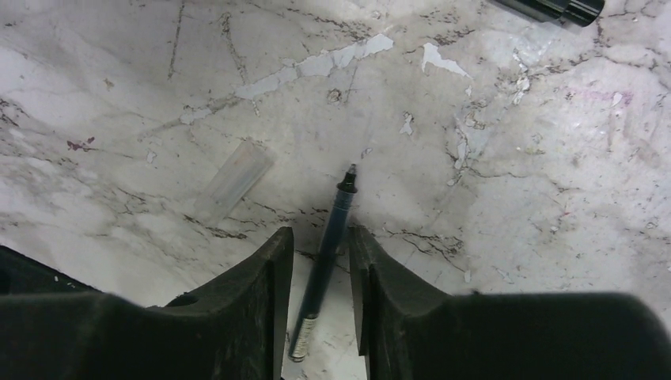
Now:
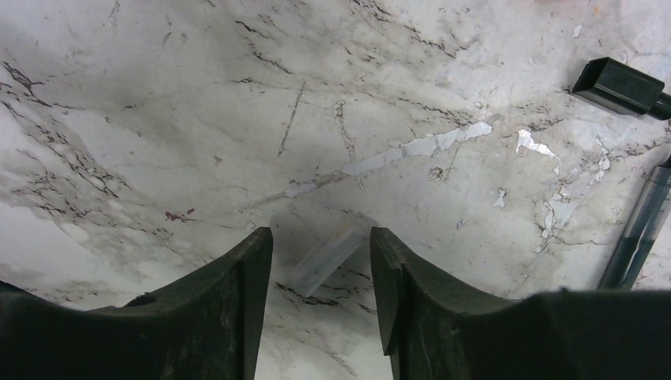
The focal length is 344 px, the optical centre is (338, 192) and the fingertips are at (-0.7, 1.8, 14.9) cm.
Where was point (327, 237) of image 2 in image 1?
[227, 166]
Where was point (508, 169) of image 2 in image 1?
[414, 90]
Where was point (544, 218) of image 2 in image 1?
[456, 146]
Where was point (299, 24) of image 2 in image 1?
out of view
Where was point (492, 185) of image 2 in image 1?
[397, 109]
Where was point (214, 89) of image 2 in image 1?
[92, 2]
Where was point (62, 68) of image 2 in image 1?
out of view
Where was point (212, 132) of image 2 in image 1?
[98, 53]
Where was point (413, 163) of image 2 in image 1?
[309, 84]
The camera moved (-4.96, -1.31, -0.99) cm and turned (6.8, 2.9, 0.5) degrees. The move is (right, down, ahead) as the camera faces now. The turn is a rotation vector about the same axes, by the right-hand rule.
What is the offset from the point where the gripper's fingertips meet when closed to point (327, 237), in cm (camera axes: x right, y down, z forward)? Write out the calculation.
Match in image 1: (227, 166)
Lens distortion: small
With the camera's turn undone = (227, 166) rotated by (-6.8, -2.9, -0.5) degrees = (208, 208)
Parallax in x = 208 - 327 = -119 px
Pixels from centre = 208 - 338 = -130 px
Depth = (focal length * move right - pixels from centre * move ahead) / parallax = (344 * (-4.96) - (-130) * (-0.99)) / (-119) = (-1706.24 - 128.7) / (-119) = -1834.94 / (-119) = 15.4 cm
Right of the camera = (x - centre x) * depth / focal length = (327 - 338) * 15.4 / 344 = -0.5 cm
Down from the camera = (y - centre y) * depth / focal length = (237 - 192) * 15.4 / 344 = 2.0 cm
From the fingertips = (right, down, depth) - fingertips = (-0.5, 2.0, 15.4) - (-0.7, 1.8, 14.9) = (0.2, 0.2, 0.5) cm
Between the fingers? yes
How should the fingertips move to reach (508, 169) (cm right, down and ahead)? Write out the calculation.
Match in image 1: (414, 90)
Lens distortion: small
With the camera's turn undone = (414, 90) rotated by (-6.8, -2.9, -0.5) degrees = (393, 133)
Parallax in x = 393 - 508 = -115 px
Pixels from centre = 393 - 338 = 55 px
Depth = (focal length * move right - pixels from centre * move ahead) / parallax = (344 * (-4.96) - 55 * (-0.99)) / (-115) = (-1706.24 - (-54.45)) / (-115) = -1651.79 / (-115) = 14.4 cm
Right of the camera = (x - centre x) * depth / focal length = (508 - 338) * 14.4 / 344 = 7.1 cm
Down from the camera = (y - centre y) * depth / focal length = (169 - 192) * 14.4 / 344 = -1.0 cm
From the fingertips = (right, down, depth) - fingertips = (7.1, -1.0, 14.4) - (-0.7, 1.8, 14.9) = (7.8, -2.8, -0.5) cm
Between the fingers? no
